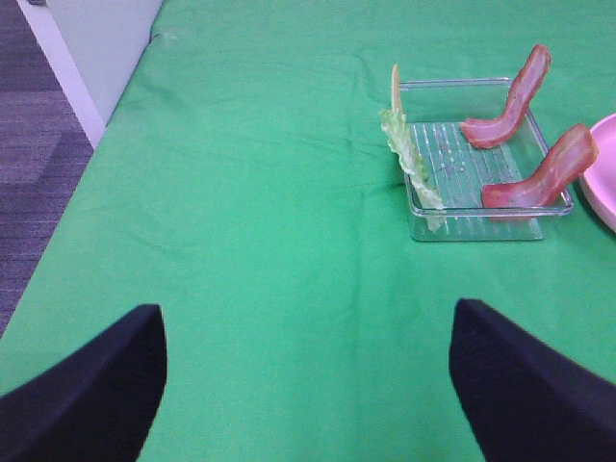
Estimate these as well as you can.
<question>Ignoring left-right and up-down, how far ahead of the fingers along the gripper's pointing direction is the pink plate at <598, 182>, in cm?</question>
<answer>33.5 cm</answer>
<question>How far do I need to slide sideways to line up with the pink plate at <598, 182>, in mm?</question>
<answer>286 mm to the right</answer>
